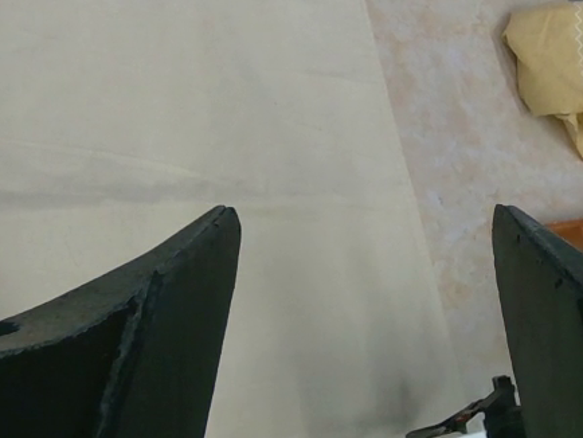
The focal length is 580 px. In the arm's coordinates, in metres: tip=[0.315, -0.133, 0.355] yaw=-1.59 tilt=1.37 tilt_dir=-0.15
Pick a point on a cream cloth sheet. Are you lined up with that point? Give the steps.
Cream cloth sheet: at (83, 66)
Where the gripper would land if lowered vertically: (109, 348)
Error right in the image ≈ -0.060 m
Error up in the image ≈ 0.209 m
Image right, in the arm's axes = (cos(yaw), sin(yaw)) = (cos(-1.59), sin(-1.59)) = (-0.019, -1.000)
Image up, in the arm's axes = (-sin(yaw), cos(yaw)) = (1.000, -0.019)
Move = error right × image right + error up × image up = -0.060 × (-0.019, -1.000) + 0.209 × (1.000, -0.019) = (0.210, 0.056) m
New position = tip + move = (0.315, -0.133) + (0.210, 0.056) = (0.525, -0.077) m
Length of the move = √(0.210² + 0.056²) = 0.217 m
Lined up (within 0.02 m)? 0.217 ≥ 0.02, so no
